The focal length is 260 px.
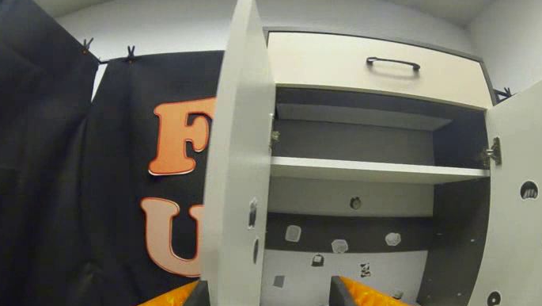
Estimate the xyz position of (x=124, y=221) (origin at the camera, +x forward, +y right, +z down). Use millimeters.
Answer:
(802, -548, 285)

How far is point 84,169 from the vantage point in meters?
0.781

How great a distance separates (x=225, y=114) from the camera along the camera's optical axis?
192 mm

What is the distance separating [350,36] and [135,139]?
0.834m

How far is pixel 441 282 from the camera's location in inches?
19.75

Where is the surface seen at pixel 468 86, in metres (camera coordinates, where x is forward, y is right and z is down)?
(0.448, 0.469, -0.186)

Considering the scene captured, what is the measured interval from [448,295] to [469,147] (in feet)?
1.475

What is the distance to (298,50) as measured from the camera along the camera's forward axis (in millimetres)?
497

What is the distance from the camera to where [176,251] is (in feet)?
2.547

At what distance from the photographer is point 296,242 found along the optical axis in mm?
659

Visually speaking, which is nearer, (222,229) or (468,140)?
(222,229)

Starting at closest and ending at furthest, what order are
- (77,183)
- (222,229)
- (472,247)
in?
1. (222,229)
2. (472,247)
3. (77,183)

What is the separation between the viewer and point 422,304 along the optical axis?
547mm

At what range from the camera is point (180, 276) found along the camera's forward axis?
760mm

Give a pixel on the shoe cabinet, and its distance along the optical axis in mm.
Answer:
[371, 195], 679 mm

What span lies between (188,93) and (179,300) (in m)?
0.943

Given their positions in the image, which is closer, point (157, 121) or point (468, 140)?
point (468, 140)

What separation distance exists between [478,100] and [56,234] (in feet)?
4.282
